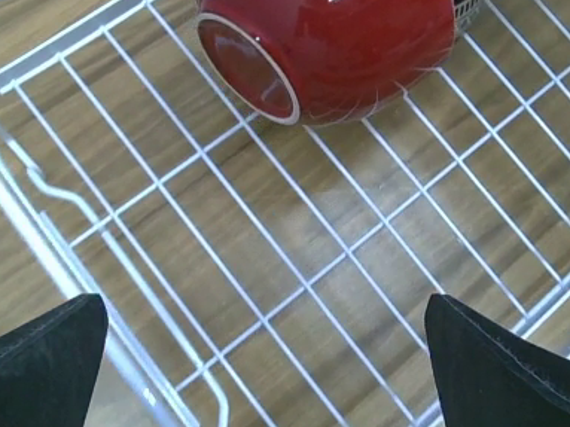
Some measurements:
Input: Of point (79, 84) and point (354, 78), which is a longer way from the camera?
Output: point (79, 84)
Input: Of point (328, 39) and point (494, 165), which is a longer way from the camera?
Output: point (494, 165)
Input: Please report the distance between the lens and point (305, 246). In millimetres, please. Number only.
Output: 335
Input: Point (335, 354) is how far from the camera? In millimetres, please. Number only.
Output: 321
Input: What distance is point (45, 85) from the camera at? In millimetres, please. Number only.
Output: 343
